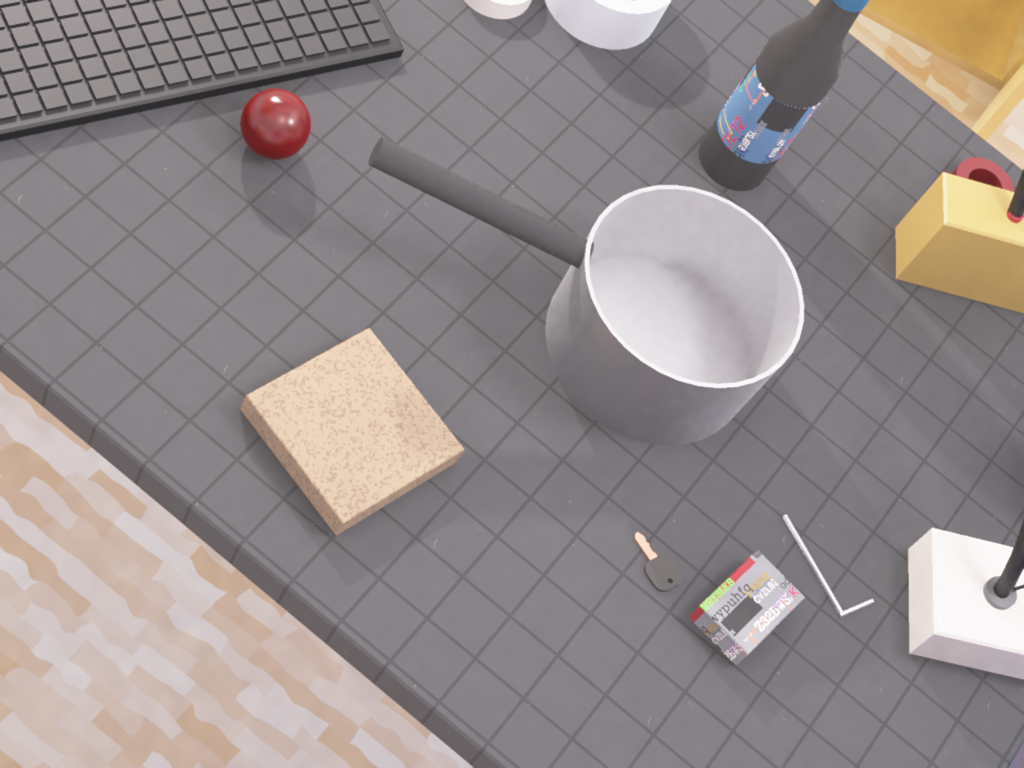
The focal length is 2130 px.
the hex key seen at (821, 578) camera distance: 1.56 metres.
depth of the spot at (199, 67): 1.59 metres.
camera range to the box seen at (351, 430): 1.47 metres.
